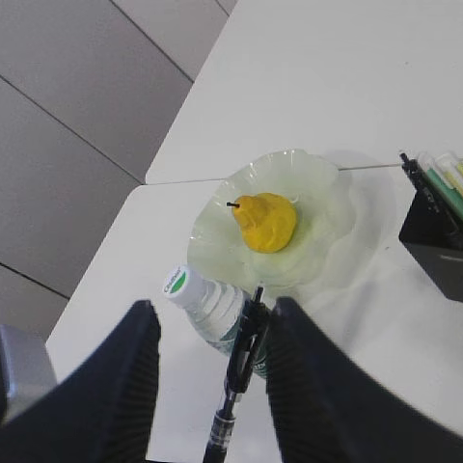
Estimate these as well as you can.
[request] If the gripper moved sideways into the yellow pear, which side of the gripper, left or right, would lead into the contact, as the camera sees it?
[reply] right
[request] Scanning the photo from top to bottom, do you reach the bottle near [212, 303] before the yellow pear?
[reply] no
